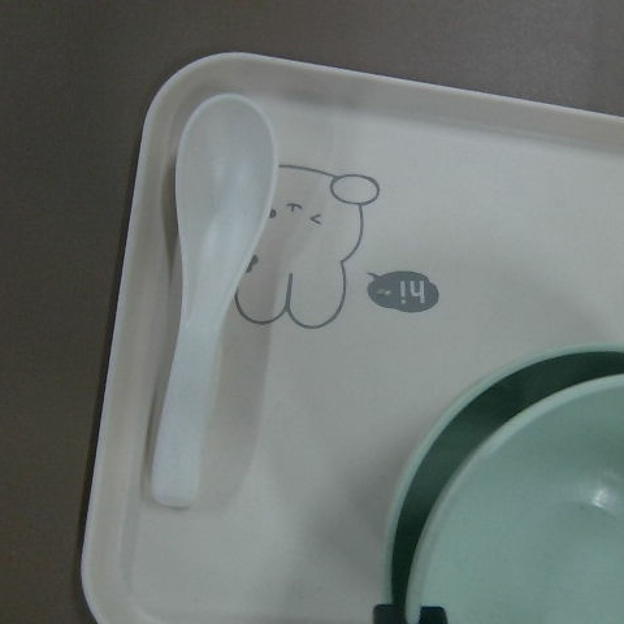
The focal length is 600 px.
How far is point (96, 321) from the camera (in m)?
0.223
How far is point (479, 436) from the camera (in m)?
0.225
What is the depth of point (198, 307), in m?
0.211
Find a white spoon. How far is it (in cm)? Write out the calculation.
Position in the image: (226, 159)
Edge pixels: (174, 506), (237, 95)
Size in the image = √((237 - 174)² + (506 - 95)²) = 416 px
Real size ≈ 14.7 cm
Depth = focal length · real size / size in the image = 600 · 14.7 / 416 = 21.2 cm
